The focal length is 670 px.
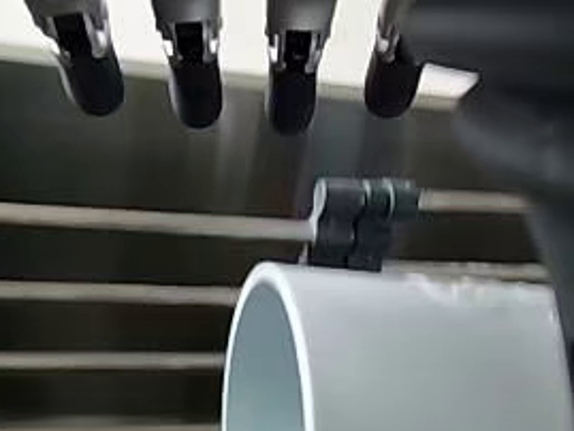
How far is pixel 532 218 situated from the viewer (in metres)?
0.07

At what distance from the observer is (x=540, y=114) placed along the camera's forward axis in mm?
61

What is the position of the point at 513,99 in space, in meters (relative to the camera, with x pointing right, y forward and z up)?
(0.021, 0.062, 0.011)

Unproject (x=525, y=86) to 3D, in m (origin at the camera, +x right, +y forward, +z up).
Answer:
(0.021, 0.060, 0.011)

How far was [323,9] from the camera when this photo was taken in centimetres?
15.7

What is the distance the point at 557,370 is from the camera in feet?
0.42

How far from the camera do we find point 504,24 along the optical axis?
0.06m

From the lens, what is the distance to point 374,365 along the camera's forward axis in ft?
0.40

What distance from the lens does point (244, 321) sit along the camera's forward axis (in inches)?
6.63

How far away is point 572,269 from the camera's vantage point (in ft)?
0.22

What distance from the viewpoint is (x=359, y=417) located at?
0.12 metres
